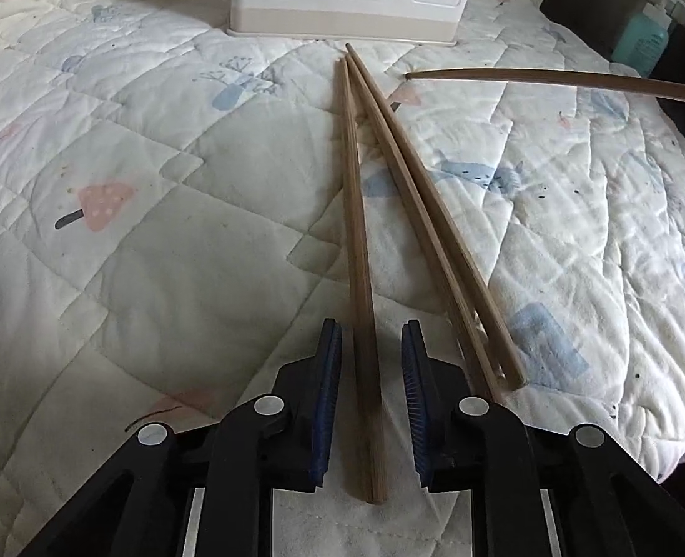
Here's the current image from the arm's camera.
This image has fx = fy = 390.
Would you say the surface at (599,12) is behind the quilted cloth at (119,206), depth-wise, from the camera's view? Yes
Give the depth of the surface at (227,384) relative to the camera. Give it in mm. 116 mm
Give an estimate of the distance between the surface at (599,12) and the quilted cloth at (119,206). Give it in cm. 75 cm
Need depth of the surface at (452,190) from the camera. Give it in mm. 174 mm
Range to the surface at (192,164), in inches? 6 in
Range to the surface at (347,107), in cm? 19 cm
